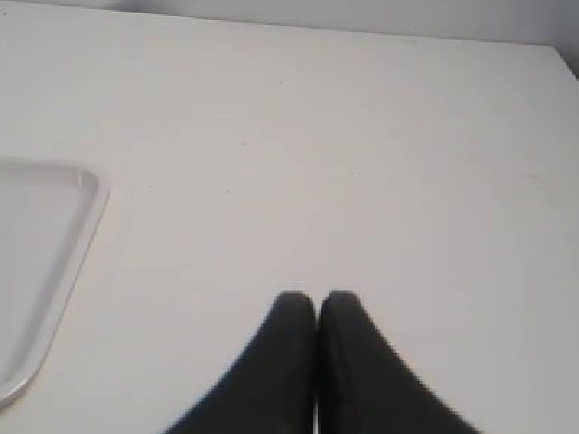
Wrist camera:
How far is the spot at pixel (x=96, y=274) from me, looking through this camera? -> around 15.5 in
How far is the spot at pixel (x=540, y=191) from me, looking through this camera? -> around 19.5 in
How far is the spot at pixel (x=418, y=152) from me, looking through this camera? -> around 20.7 in
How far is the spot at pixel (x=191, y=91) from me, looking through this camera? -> around 22.6 in
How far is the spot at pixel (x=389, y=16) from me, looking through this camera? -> around 27.4 in
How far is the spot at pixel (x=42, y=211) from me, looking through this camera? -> around 17.1 in
